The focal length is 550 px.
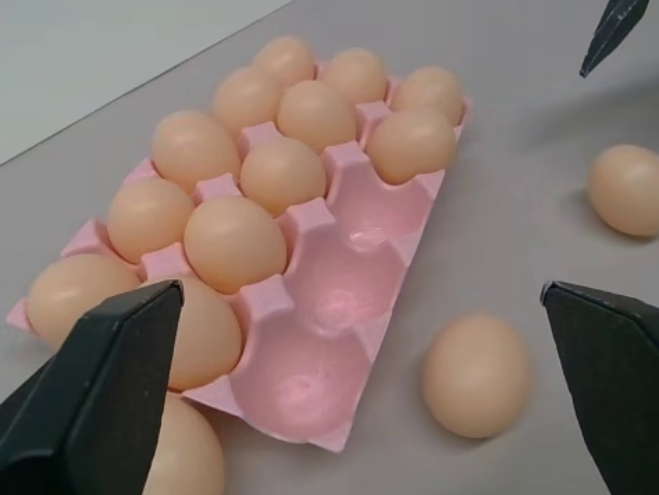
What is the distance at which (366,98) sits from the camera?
0.987ft

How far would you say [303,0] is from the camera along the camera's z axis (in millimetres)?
449

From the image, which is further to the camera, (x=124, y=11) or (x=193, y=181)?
(x=124, y=11)

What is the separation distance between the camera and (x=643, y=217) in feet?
0.861

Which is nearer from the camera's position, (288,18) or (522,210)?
(522,210)

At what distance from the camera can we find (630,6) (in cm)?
27.4

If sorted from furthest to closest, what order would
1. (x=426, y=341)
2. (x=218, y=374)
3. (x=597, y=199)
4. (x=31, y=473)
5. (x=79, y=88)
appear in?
(x=79, y=88), (x=597, y=199), (x=426, y=341), (x=218, y=374), (x=31, y=473)

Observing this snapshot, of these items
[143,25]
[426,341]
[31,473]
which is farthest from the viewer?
[143,25]

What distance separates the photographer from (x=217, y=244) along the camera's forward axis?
0.674ft

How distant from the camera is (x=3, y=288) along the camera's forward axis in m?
0.243

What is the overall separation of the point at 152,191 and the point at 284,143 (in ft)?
0.199

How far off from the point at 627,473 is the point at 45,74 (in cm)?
40.0

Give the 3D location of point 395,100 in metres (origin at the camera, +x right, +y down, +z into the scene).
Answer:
(0.035, -0.079, 0.299)

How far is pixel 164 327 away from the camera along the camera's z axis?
0.303 ft

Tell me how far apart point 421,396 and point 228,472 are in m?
0.077

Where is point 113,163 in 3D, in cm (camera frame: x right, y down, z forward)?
(-12.2, -4.7, 30.7)

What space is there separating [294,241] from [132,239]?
2.56 inches

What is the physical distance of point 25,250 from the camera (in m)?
0.259

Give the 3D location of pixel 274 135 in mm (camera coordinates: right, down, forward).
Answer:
(-27, -54, 266)

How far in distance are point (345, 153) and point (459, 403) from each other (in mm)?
128

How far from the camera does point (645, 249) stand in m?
0.266

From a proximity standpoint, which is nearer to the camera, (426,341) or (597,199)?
(426,341)

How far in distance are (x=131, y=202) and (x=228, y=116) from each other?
8.1 centimetres
